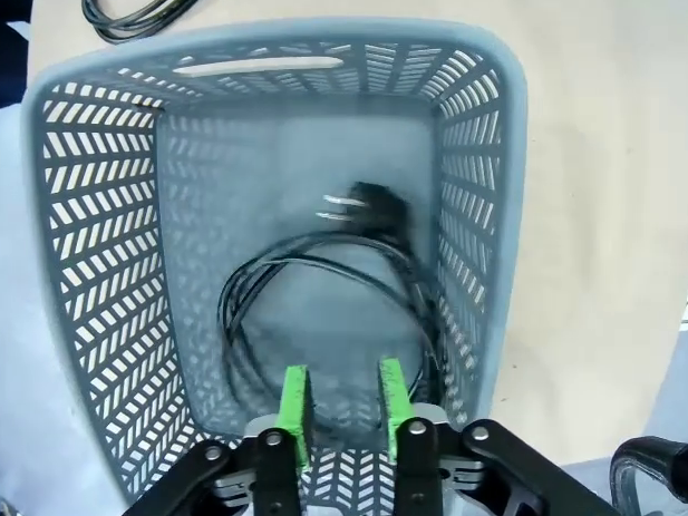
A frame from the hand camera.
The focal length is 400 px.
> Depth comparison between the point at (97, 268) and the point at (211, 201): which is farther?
the point at (211, 201)
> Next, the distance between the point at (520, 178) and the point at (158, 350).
about 26.8 centimetres
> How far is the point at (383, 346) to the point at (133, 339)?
about 18.0 centimetres
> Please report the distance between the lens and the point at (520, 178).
about 13.9 centimetres
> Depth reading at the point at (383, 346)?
about 29.7 centimetres
